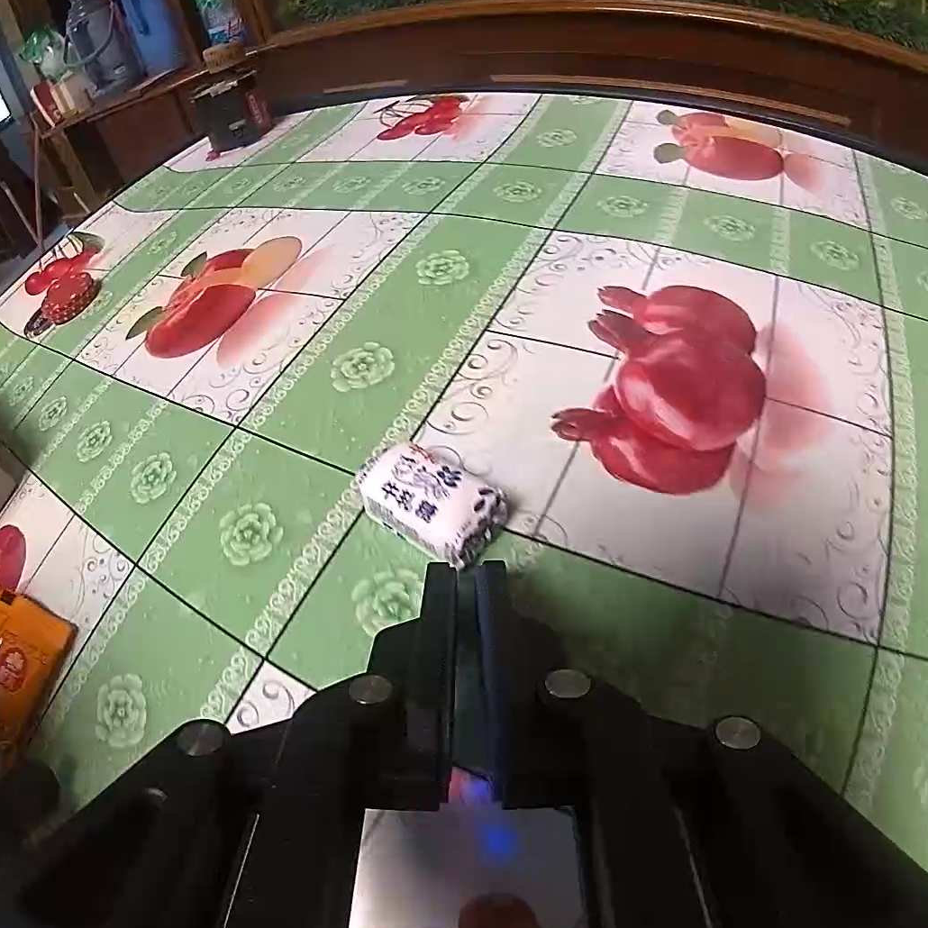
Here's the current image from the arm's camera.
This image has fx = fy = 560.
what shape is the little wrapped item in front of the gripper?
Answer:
It's roughly a short cylinder with rounded edges.
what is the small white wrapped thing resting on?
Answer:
It's resting on the green and white fruit-print tablecloth.
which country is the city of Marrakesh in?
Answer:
Morocco
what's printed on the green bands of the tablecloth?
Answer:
The green bands have pale flower rosettes printed on them.
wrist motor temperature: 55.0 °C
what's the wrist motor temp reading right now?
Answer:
The wrist motor temperature reads 55.0 °C.
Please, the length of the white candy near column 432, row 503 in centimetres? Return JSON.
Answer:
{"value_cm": 3.9}
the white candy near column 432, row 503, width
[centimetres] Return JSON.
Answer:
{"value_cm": 2.4}
